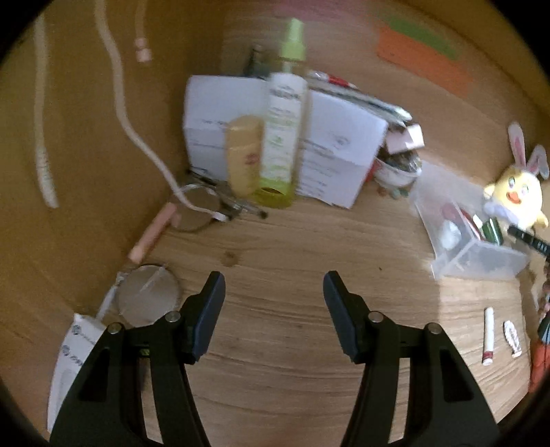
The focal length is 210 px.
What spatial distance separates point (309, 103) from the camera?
19.5 cm

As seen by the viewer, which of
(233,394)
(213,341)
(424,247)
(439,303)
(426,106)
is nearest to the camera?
(233,394)

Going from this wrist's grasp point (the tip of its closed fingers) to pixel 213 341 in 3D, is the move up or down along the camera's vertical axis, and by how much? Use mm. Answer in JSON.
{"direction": "down", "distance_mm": 64}

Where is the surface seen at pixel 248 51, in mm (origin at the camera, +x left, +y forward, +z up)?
(43, 258, 277)

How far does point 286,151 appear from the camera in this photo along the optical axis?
0.21 meters

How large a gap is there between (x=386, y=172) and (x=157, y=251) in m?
0.33

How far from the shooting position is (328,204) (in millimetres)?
282

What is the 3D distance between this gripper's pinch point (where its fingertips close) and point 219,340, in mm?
81

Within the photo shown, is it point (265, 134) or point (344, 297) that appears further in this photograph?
point (265, 134)

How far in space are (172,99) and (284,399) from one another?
324 millimetres

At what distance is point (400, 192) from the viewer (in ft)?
1.05

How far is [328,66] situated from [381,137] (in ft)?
0.61

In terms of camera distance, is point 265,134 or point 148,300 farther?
point 265,134

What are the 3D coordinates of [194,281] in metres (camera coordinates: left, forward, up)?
(0.077, 0.186, -0.057)

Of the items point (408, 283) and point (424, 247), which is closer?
point (408, 283)

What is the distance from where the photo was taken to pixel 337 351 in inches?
5.94

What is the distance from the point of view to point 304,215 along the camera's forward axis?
0.865 ft

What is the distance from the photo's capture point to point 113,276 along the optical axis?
0.17m

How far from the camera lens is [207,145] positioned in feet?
0.81

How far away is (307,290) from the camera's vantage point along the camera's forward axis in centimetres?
19.3

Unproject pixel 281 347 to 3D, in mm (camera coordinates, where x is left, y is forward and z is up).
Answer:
(-5, 153, -103)

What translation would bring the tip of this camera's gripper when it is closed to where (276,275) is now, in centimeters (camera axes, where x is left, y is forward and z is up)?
(-0.2, 7.0, -1.7)

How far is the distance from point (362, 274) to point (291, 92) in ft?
0.64

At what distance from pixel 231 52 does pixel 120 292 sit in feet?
1.22

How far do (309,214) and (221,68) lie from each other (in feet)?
0.92

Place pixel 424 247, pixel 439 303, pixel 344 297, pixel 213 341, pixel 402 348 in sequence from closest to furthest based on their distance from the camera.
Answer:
pixel 402 348 < pixel 344 297 < pixel 213 341 < pixel 439 303 < pixel 424 247

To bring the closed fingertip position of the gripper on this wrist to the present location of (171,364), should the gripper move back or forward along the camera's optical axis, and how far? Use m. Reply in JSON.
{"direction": "back", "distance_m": 0.081}
